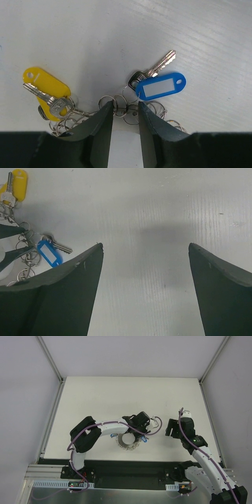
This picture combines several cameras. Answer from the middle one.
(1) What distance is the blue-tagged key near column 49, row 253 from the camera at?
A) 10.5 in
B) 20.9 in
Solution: A
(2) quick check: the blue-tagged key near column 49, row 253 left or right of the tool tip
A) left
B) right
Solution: A
